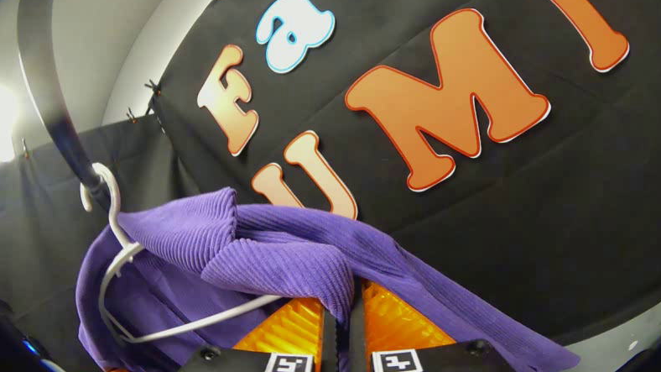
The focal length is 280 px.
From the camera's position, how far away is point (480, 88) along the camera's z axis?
45.5cm

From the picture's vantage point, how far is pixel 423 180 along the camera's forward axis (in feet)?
1.889

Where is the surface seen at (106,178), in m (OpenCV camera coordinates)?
(-0.209, -0.002, 0.185)

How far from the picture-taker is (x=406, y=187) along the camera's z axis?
601mm

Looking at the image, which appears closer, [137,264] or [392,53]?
[137,264]

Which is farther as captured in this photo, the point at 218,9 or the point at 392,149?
the point at 218,9

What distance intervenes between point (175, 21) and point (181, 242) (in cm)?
125.5

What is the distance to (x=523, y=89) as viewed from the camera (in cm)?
40.7

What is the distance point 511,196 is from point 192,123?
97.7cm

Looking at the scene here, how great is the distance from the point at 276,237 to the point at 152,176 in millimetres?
959

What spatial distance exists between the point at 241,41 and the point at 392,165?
63.0 cm

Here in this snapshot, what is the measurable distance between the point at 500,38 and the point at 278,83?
0.566 metres

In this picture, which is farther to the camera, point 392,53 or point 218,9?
point 218,9

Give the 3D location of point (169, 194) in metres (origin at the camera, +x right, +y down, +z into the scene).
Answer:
(-0.600, 0.048, 0.869)

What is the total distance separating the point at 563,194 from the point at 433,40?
0.489 metres

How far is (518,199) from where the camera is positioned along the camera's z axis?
495 millimetres

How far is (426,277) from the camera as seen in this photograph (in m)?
0.151

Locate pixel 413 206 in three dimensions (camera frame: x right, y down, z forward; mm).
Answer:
(195, 56, 608)

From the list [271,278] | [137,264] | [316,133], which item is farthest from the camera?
[316,133]

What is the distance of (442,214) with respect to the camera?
58.5cm

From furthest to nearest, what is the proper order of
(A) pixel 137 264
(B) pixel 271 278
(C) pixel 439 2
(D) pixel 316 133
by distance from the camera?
(D) pixel 316 133, (C) pixel 439 2, (A) pixel 137 264, (B) pixel 271 278

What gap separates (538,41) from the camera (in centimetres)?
34.5

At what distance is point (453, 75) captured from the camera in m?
0.471
